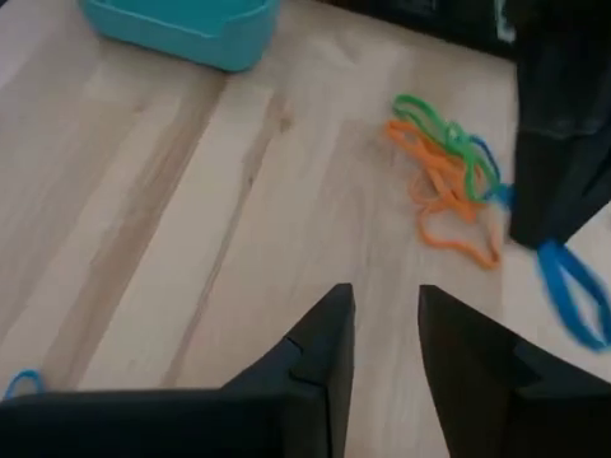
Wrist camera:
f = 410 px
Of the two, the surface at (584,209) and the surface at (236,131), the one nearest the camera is the surface at (584,209).
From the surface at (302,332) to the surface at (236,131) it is 26 cm.
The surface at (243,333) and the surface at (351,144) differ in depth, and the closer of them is the surface at (243,333).
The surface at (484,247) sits 29 cm from the camera.
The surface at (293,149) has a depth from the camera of 31 cm.
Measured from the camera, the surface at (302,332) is 8 cm away.
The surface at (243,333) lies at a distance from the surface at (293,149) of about 14 cm.
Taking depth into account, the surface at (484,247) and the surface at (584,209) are 18 cm apart.
